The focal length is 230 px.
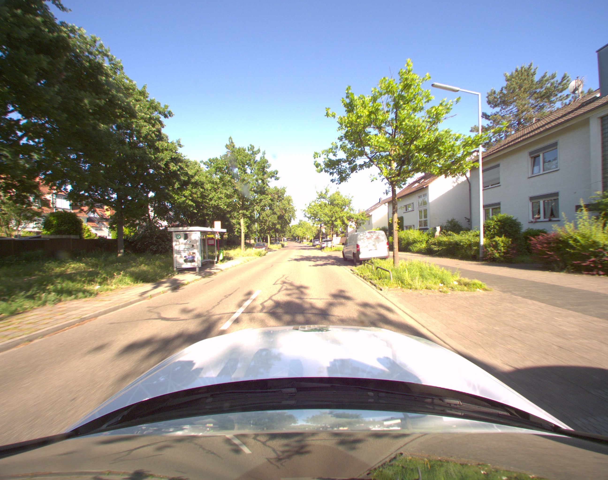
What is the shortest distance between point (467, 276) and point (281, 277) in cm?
651

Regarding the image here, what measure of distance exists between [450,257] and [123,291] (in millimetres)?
15773

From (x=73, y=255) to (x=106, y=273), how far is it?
15168 mm

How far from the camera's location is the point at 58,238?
18150 mm

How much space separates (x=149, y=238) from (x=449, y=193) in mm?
33214

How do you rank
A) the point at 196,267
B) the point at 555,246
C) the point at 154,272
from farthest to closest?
the point at 196,267
the point at 154,272
the point at 555,246

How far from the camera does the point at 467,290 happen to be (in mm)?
5918

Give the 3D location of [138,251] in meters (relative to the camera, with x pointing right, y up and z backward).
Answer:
(-18.41, -1.40, -24.73)

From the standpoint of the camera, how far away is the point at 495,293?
5.52 meters

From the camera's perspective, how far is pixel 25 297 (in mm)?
5863

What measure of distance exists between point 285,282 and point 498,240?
10037mm

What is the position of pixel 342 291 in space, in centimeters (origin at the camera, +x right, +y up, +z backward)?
(100, -154, -675)

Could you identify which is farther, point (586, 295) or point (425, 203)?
point (425, 203)

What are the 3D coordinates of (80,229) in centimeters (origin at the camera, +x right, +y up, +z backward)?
(-2258, 86, -2256)

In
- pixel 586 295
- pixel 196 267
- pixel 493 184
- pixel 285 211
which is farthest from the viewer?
pixel 285 211

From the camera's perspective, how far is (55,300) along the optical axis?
627 cm

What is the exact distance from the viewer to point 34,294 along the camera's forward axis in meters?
6.02

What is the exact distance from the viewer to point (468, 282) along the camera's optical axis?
6.32 metres

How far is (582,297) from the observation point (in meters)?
4.76

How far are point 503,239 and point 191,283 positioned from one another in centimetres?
1404

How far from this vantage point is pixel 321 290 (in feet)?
22.9

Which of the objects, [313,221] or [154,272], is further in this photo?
[313,221]

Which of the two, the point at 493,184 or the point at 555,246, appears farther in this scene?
the point at 493,184
